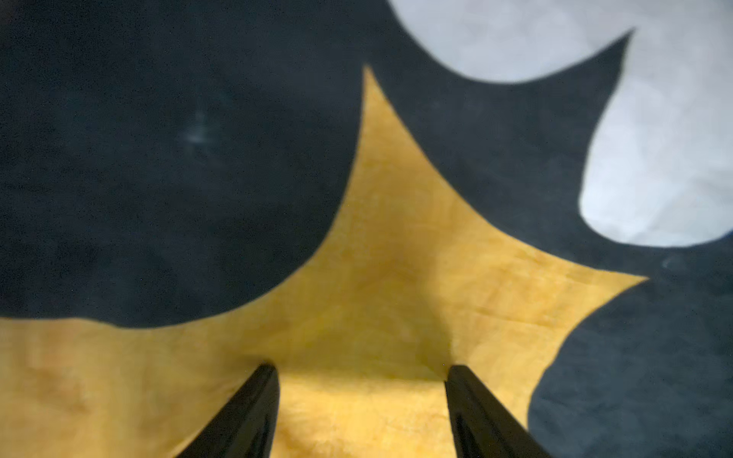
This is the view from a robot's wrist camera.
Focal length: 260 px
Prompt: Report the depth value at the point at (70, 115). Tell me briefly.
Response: Looks like 7.1 centimeters.

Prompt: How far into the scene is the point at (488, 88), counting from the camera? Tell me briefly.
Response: Approximately 7.5 centimeters.

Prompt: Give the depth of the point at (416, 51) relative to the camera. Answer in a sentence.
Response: I'd estimate 7.2 centimeters.

